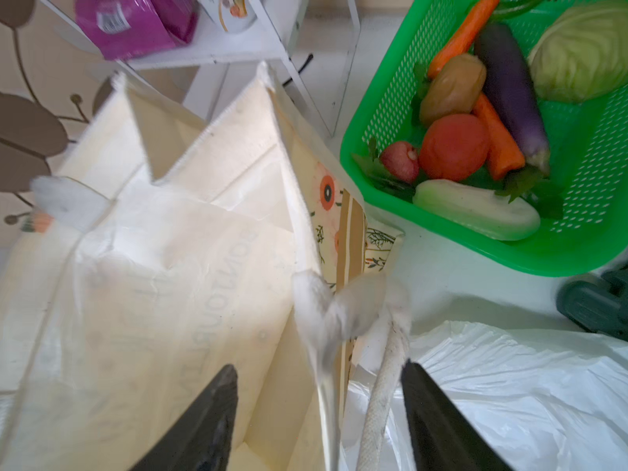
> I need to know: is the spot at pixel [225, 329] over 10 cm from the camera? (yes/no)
Yes.
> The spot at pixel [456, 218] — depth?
29.0 cm.
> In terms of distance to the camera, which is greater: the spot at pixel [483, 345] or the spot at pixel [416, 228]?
The spot at pixel [416, 228].
